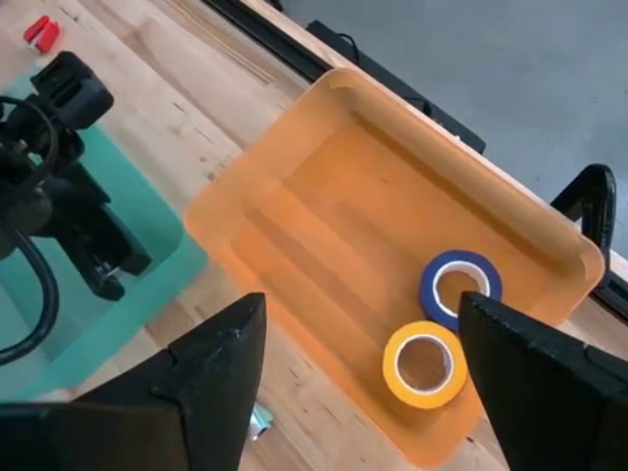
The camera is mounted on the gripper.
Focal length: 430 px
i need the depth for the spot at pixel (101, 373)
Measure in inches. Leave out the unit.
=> 14.8
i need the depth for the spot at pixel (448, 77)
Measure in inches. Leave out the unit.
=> 54.7
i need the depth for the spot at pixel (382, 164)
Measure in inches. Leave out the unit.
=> 15.2
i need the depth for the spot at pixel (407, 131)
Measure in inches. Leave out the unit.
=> 13.9
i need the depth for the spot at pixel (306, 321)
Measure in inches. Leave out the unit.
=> 14.1
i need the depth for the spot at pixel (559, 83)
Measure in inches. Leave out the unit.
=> 51.8
